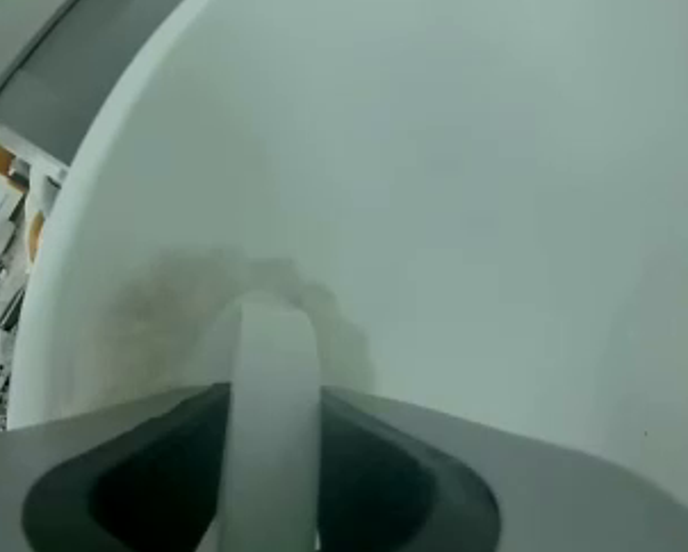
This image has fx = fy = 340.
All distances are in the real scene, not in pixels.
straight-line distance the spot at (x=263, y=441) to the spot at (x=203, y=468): 2 cm
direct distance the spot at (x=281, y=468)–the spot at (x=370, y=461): 3 cm
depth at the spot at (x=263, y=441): 10 cm
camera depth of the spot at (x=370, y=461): 9 cm
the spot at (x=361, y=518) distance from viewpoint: 9 cm
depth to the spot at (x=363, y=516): 9 cm
